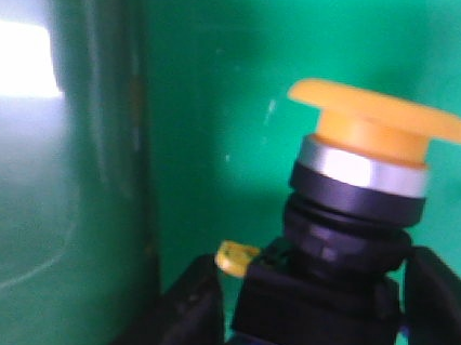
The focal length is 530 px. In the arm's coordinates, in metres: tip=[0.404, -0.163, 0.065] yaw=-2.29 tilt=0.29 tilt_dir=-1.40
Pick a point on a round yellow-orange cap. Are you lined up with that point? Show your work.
Round yellow-orange cap: pixel (384, 128)
Where the gripper would land: (321, 294)
Error right in the picture ≈ 0.010 m
Error up in the picture ≈ 0.038 m
Picture right, in the arm's axes = (cos(yaw), sin(yaw)) = (cos(-2.29), sin(-2.29)) = (-0.659, -0.752)
Picture up, in the arm's axes = (-sin(yaw), cos(yaw)) = (0.752, -0.659)
Move = error right × picture right + error up × picture up = 0.010 × (-0.659, -0.752) + 0.038 × (0.752, -0.659) = (0.022, -0.033) m
Goal = tip + move = (0.404, -0.163) + (0.022, -0.033) = (0.426, -0.196) m
Distance to move = √(0.022² + (-0.033)²) = 0.040 m
Lined up (within 0.02 m)? 0.040 ≥ 0.02, so no
